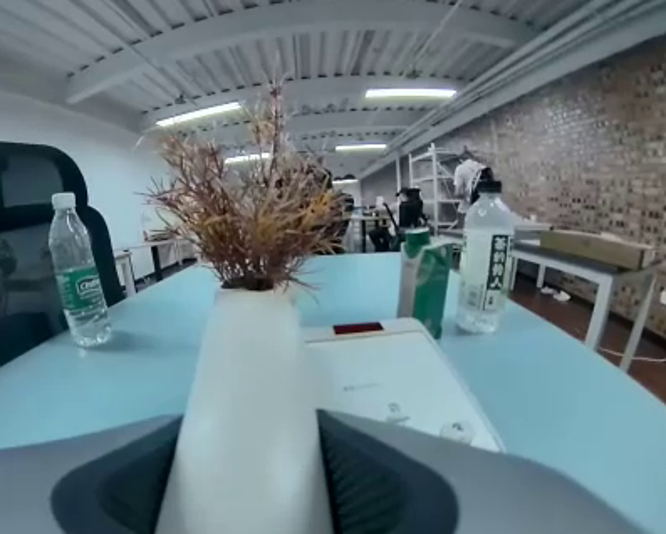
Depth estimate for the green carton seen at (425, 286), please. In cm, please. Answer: 27.8 centimetres
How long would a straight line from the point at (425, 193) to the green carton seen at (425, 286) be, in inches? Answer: 200.3 inches
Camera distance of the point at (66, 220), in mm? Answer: 227 millimetres
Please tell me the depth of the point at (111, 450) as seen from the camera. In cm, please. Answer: 4.6 centimetres
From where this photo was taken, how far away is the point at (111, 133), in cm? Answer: 246.2 centimetres
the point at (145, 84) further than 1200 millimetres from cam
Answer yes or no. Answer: yes
